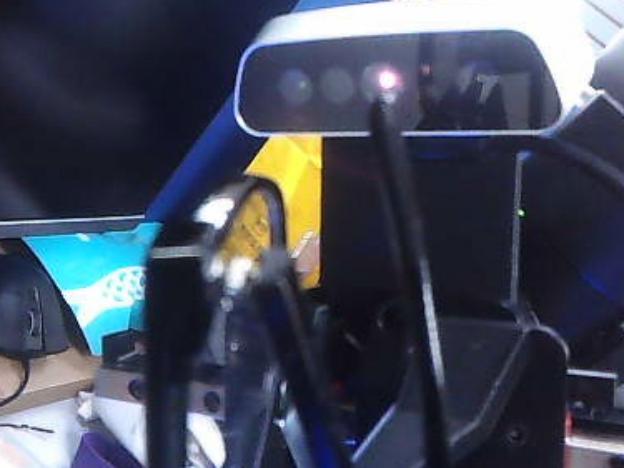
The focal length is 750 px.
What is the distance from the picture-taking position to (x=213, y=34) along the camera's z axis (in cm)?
47.1

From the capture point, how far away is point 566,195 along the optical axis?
0.238m

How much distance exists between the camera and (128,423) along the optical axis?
23.64 inches

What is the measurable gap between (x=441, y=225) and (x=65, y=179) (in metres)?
0.362

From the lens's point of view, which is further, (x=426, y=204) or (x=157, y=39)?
(x=157, y=39)

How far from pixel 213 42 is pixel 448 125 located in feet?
1.129

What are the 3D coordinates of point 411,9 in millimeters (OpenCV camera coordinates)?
(21, -48, 164)

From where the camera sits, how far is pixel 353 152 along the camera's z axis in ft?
0.612

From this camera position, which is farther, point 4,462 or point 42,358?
point 42,358

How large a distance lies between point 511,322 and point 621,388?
3.95 inches

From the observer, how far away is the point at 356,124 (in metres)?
0.168

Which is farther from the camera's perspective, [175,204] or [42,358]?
[175,204]

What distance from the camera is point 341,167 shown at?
18.9cm

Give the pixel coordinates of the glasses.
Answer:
(250, 332)

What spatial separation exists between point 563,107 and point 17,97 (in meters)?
0.324

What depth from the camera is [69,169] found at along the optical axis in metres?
0.476

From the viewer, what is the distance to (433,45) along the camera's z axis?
0.155 metres

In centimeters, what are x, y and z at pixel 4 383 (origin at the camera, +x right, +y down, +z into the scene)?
(-24.3, 11.8, 58.3)
